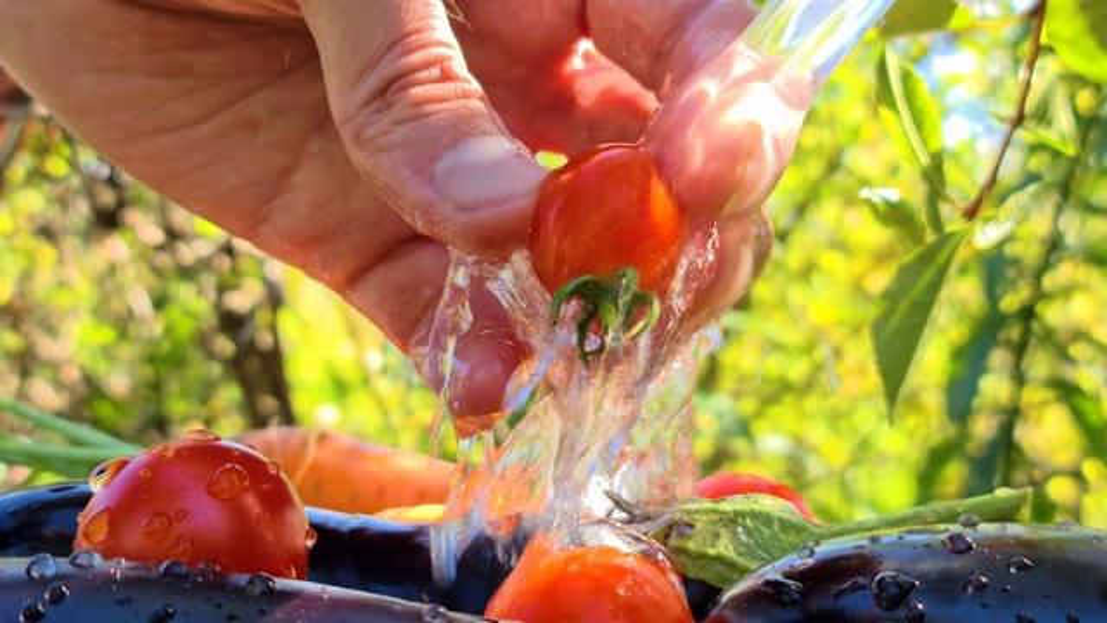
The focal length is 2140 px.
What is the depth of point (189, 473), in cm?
35.1
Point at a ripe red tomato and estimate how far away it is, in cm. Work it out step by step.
Pixel: (198, 509)
Opposite edges: (92, 497), (307, 521)
Apparent size = √((307 − 92)² + (521 − 497)²) = 216 px
Actual size ≈ 3.5 cm
Distance from the camera = focal length × actual size / apparent size = 2140 × 3.5 / 216 = 34.7 cm
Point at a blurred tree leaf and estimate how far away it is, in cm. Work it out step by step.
Pixel: (910, 310)
Opposite edges: (888, 411), (943, 234)
Apparent size = √((943 − 888)² + (411 − 234)²) = 185 px
Actual size ≈ 4.1 cm
Distance from the camera = focal length × actual size / apparent size = 2140 × 4.1 / 185 = 47.4 cm
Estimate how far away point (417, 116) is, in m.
0.40
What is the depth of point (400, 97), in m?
0.41
